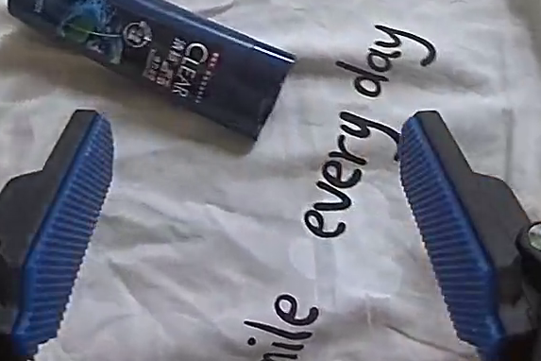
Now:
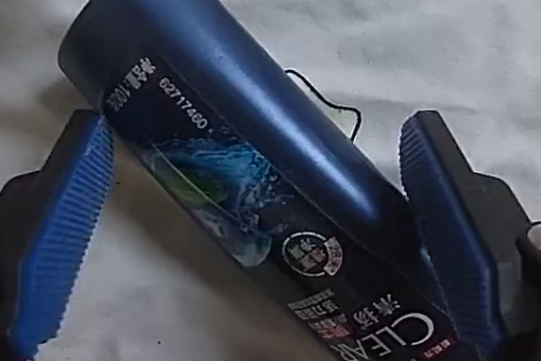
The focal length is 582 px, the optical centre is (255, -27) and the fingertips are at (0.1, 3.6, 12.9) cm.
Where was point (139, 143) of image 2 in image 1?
[52, 23]
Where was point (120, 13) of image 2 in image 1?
out of view
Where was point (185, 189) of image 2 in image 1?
[78, 34]
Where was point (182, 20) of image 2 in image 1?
out of view
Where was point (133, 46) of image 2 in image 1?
out of view
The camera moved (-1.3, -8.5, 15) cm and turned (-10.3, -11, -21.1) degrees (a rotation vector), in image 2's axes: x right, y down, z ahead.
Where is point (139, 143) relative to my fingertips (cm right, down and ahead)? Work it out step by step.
In image 1: (52, 23)
Lens distortion: small
Corrected for the turn = (52, 23) rotated by (10.3, 11, 21.1) degrees = (182, -134)
Disparity in y = -134 - 143 = -277 px
Pixels from centre = -134 - (-27) = -107 px
Depth = (focal length × move down - pixels from centre × move ahead) / disparity = (582 × (-8.5) - (-107) × 15) / (-277) = (-4947 - (-1605)) / (-277) = -3342 / (-277) = 12.1 cm
Right of the camera ≈ -2.5 cm
Down from the camera ≈ 3.7 cm
Offset = (right, down, depth) - fingertips = (-2.5, 3.7, 12.1) - (0.1, 3.6, 12.9) = (-2.6, 0.1, -0.8) cm
Would the fingertips close on that exact spot? maybe
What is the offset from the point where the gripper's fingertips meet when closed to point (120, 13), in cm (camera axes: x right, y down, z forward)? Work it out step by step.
In image 1: out of view, so can't triangulate
Depth by eye ≈ 11.3 cm
Right of the camera = (x - centre x) × depth / focal length = (120 - 255) × 11.3 / 582 = -2.6 cm
Down from the camera = (y - centre y) × depth / focal length = (13 - (-27)) × 11.3 / 582 = 0.8 cm
Offset = (right, down, depth) - fingertips = (-2.6, 0.8, 11.3) - (0.1, 3.6, 12.9) = (-2.7, -2.8, -1.6) cm
Would the fingertips close on that exact spot? no
